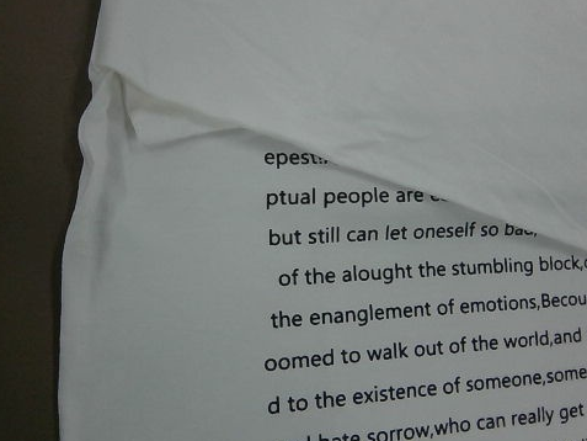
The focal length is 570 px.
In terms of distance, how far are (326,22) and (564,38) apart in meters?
0.164

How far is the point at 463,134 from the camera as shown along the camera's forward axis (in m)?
0.352

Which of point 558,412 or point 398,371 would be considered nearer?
point 398,371

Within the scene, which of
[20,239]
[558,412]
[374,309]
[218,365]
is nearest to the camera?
[20,239]

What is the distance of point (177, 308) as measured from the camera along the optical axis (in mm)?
297

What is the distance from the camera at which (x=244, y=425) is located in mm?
303

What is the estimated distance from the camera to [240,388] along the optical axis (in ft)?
0.997

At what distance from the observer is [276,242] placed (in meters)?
0.316

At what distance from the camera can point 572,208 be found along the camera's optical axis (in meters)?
0.371

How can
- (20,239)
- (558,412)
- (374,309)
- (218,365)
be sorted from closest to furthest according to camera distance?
(20,239) < (218,365) < (374,309) < (558,412)

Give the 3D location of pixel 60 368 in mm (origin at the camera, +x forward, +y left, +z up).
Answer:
(279, 115, -73)

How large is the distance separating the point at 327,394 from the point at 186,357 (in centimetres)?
8.1

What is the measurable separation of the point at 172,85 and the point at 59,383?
16.3 cm

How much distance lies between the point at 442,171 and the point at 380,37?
8.8cm

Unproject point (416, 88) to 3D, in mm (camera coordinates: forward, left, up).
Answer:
(345, -73, 79)

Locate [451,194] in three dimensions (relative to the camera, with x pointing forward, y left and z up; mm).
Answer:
(347, -94, 16)

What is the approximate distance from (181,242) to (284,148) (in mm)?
78

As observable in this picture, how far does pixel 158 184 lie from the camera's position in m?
0.299

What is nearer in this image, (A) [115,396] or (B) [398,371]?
(A) [115,396]

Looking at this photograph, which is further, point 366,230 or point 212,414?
point 366,230

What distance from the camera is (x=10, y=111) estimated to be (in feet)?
0.925

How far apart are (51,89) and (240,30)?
107 millimetres

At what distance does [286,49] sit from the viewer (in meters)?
0.324
